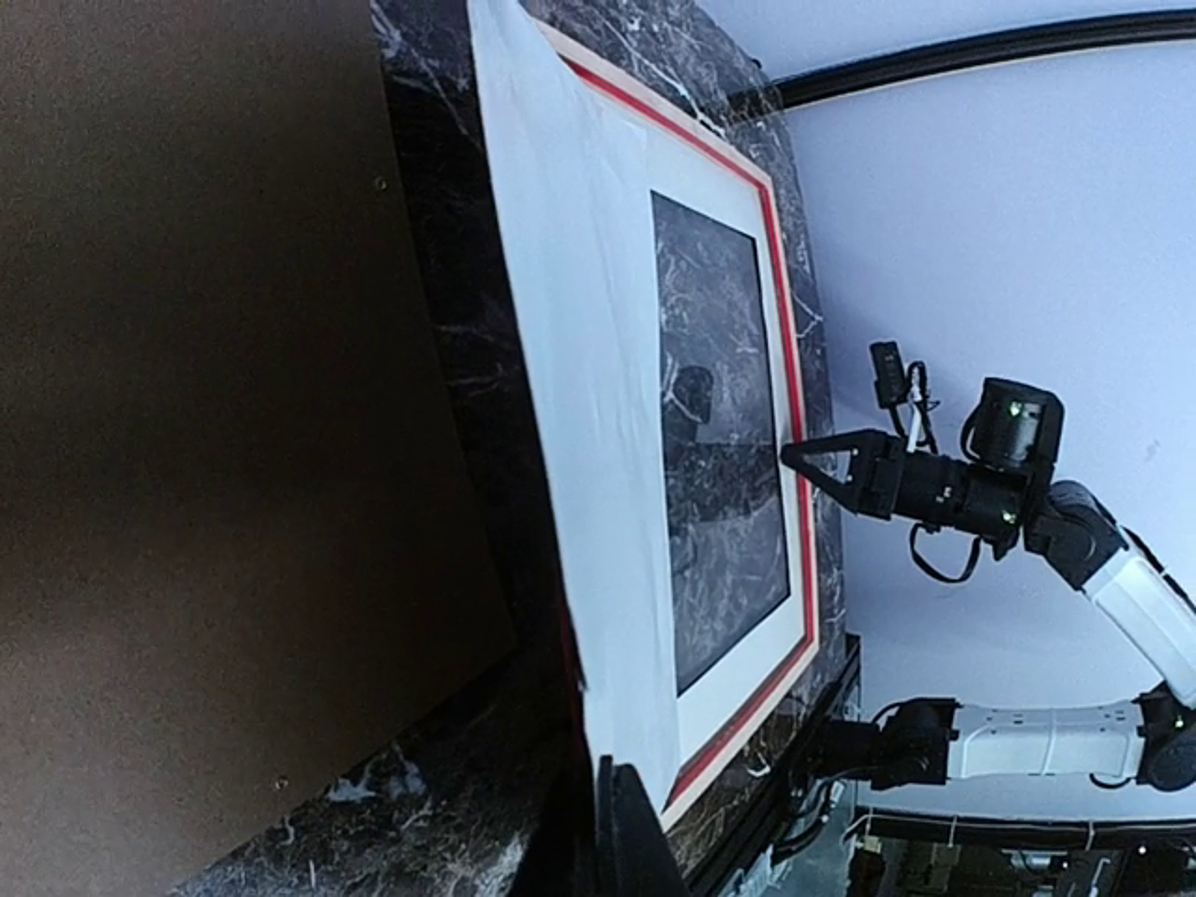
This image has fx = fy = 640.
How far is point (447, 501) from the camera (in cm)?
23.4
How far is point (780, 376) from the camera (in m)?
0.541
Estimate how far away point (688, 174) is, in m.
0.421
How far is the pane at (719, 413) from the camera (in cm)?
46.6
